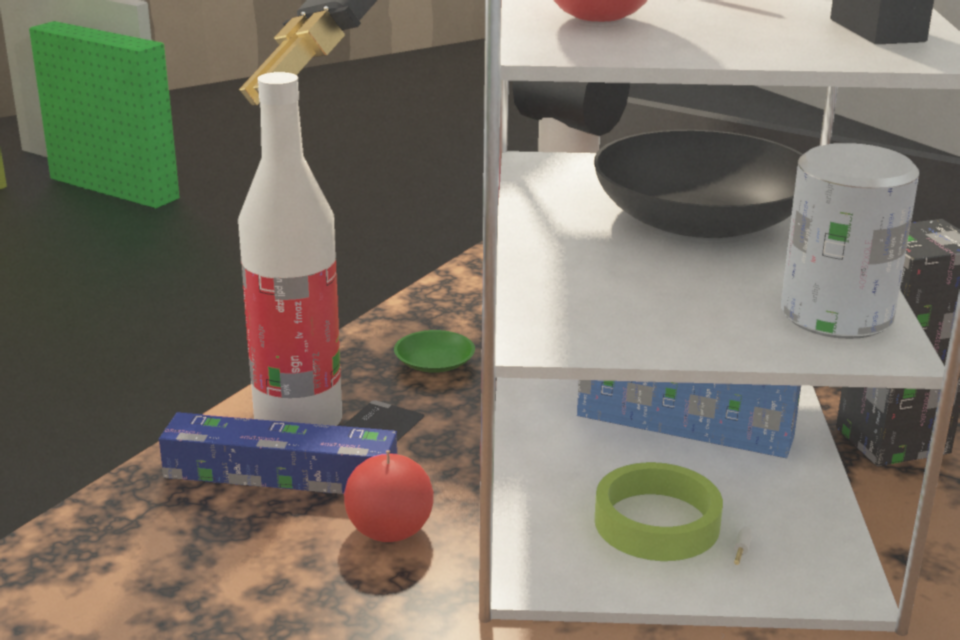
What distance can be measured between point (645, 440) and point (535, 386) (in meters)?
0.13

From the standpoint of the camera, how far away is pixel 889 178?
804mm

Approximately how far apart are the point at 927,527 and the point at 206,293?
2.32 m

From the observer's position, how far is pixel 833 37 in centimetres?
79.1

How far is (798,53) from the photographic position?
0.76 m

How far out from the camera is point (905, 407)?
1059mm

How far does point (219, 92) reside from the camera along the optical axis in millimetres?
4356

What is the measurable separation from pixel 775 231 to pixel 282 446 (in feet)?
1.37

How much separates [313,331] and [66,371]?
1.73 m

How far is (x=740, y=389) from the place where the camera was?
1062 millimetres

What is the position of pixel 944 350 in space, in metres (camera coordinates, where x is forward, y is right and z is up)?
(1.045, 0.369, -0.024)

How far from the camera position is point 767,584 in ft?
3.04

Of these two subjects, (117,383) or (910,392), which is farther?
(117,383)

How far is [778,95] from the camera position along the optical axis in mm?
4385

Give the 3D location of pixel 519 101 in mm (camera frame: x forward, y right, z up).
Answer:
(1434, 43, 238)

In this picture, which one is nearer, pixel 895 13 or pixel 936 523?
pixel 895 13
